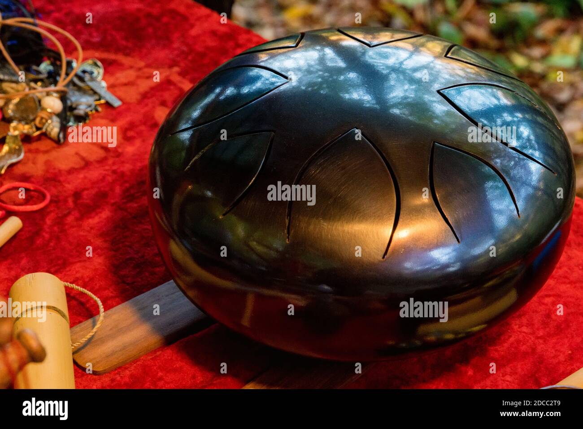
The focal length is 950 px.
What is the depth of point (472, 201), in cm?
64.8
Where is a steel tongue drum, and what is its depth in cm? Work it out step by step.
Location: (361, 194)
Endpoints: (151, 194), (573, 190)
Apparent size = √((573 − 151)² + (194 − 190)²) = 422 px
True size ≈ 29.4 cm
Depth = focal length × true size / apparent size = 950 × 29.4 / 422 = 66.2 cm
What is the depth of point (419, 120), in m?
0.666
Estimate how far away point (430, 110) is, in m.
0.673
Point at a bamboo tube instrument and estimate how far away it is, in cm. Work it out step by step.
Location: (47, 331)
Endpoints: (36, 273), (52, 388)
Apparent size = √((52 − 36)² + (388 − 273)²) = 116 px
True size ≈ 8.9 cm
Depth = focal length × true size / apparent size = 950 × 8.9 / 116 = 72.9 cm
